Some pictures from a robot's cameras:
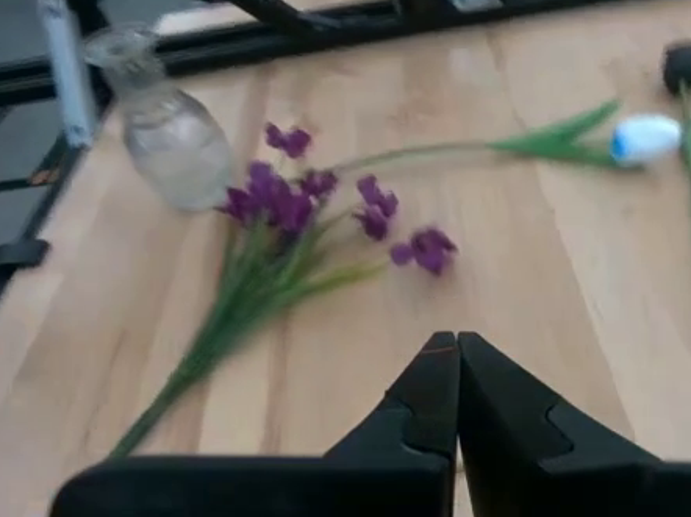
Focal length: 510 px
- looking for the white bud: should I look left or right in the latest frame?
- Right
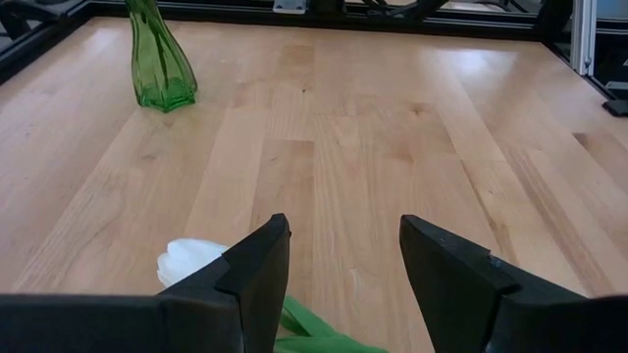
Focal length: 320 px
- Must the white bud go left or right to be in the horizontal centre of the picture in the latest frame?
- Right
